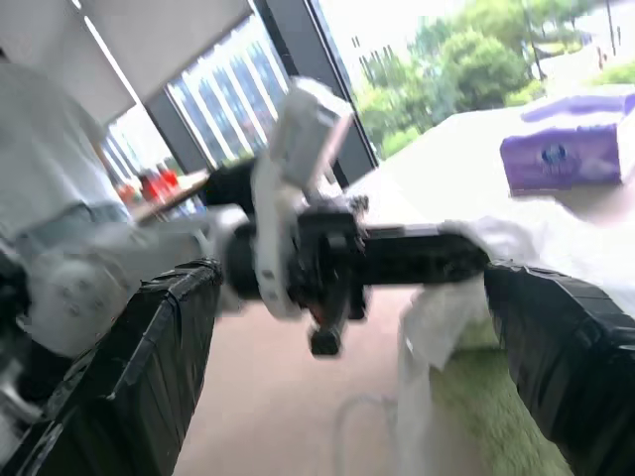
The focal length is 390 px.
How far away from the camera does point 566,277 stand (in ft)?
0.254

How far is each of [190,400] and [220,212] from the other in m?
0.139

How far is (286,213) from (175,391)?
0.382 ft

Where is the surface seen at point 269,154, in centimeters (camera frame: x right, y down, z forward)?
(-1.9, -3.8, 17.6)

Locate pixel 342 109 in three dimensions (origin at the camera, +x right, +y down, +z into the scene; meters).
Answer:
(0.014, -0.057, 0.174)

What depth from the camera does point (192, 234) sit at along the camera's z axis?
0.202m

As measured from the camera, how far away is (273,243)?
0.586ft

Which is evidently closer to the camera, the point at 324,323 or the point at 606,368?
the point at 606,368

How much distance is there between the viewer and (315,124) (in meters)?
0.169

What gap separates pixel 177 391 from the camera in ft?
0.232

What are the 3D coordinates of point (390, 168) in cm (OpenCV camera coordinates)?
(13.5, -12.1, 67.6)

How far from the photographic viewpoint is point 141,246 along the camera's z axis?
207 mm

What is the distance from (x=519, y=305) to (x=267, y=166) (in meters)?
0.123

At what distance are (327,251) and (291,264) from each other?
0.019 meters

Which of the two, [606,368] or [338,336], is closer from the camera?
[606,368]

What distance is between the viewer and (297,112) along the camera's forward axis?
169mm

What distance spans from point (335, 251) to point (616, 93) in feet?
1.240

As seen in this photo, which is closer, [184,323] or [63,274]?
[184,323]

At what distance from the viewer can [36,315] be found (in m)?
0.212

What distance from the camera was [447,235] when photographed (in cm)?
17.5

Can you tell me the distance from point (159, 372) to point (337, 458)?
0.701 feet
